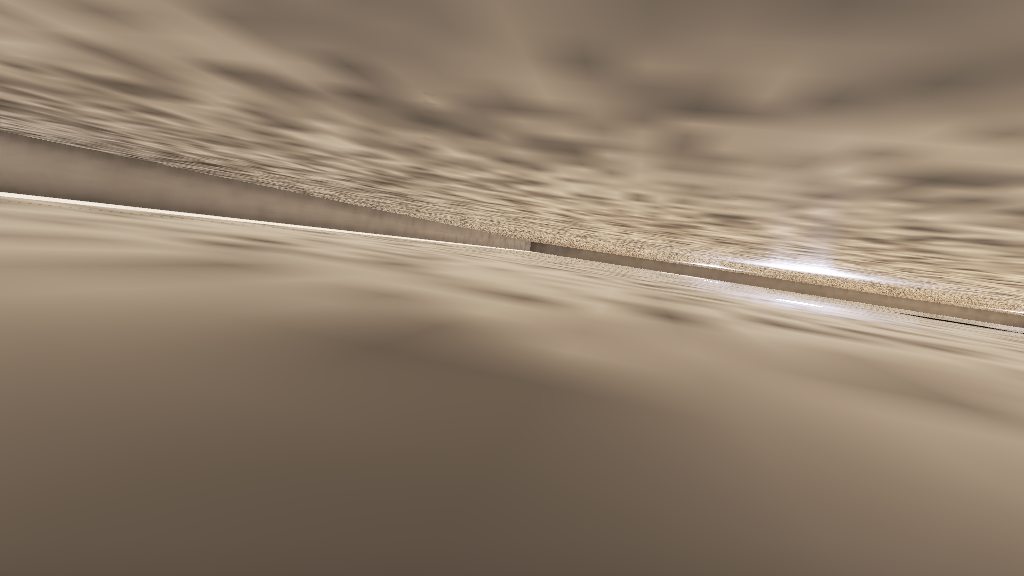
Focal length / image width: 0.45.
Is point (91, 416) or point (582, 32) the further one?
point (582, 32)

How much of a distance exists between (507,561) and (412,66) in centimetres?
16.0

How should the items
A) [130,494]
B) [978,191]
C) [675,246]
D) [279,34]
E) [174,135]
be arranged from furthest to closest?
1. [675,246]
2. [174,135]
3. [978,191]
4. [279,34]
5. [130,494]

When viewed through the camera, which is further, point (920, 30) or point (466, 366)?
point (466, 366)

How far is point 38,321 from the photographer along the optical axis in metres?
0.14

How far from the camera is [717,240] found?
30.97 inches

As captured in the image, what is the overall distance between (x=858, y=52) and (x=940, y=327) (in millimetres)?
1498

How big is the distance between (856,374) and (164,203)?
51.10 inches

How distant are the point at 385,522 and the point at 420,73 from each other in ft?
0.51

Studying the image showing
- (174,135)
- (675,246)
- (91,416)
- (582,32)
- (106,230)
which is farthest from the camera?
(675,246)

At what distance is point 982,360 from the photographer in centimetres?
48.2

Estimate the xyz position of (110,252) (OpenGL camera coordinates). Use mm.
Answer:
(-252, 22, -303)

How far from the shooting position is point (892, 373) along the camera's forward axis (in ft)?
0.98

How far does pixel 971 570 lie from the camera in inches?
3.26

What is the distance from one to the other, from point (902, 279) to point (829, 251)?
653 mm

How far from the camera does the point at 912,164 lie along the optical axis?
7.76 inches

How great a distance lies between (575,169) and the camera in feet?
1.08

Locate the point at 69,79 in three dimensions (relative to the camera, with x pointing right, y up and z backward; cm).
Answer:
(-26.3, 12.4, -28.7)

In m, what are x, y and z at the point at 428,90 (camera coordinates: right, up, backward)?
(-0.034, 0.081, -0.197)

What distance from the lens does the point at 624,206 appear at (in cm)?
50.5

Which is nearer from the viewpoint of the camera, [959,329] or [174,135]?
[174,135]

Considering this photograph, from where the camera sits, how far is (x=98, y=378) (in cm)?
10.7

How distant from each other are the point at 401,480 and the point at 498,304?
25.8 centimetres
